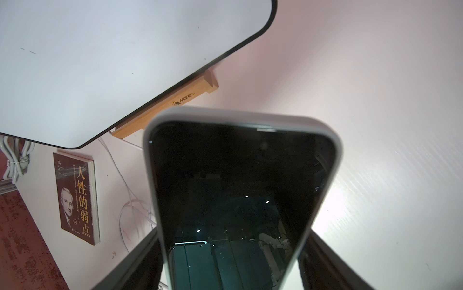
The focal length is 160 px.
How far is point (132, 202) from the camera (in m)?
0.362
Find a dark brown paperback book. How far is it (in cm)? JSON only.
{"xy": [74, 169], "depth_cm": 40.4}
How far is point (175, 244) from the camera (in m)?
0.080
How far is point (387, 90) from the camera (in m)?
0.184
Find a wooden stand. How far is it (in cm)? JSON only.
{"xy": [205, 83], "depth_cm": 20.3}
